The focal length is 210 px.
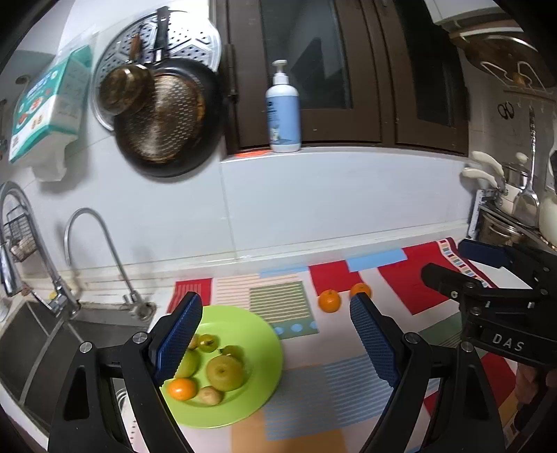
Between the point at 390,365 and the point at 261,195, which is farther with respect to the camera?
the point at 261,195

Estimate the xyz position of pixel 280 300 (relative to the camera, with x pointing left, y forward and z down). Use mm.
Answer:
(-8, 387, 118)

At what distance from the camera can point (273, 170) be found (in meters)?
0.383

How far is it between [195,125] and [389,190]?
412 millimetres

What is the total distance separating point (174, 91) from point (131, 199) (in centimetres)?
23.6

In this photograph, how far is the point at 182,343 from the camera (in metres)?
0.081

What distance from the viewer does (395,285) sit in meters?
0.381

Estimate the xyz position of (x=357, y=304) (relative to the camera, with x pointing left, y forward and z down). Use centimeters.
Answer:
(-4.3, 10.4, 3.6)

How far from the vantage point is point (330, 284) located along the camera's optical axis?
1.343ft

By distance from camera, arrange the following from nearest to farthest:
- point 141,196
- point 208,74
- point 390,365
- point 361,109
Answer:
point 390,365 → point 208,74 → point 141,196 → point 361,109

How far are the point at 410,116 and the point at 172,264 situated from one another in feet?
2.279

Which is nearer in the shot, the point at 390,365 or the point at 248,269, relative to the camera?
the point at 390,365

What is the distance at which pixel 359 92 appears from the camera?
0.386 m

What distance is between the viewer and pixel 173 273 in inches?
17.23

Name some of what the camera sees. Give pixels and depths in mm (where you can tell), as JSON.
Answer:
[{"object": "lime green plate", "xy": [244, 328], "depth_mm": 317}, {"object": "green apple", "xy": [225, 373], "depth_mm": 210}, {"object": "soap bottle", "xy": [283, 108], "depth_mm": 338}, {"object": "steel sink", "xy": [42, 342]}]

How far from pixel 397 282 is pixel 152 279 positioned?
0.548m

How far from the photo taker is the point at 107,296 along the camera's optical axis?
410mm

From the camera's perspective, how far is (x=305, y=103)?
400 mm
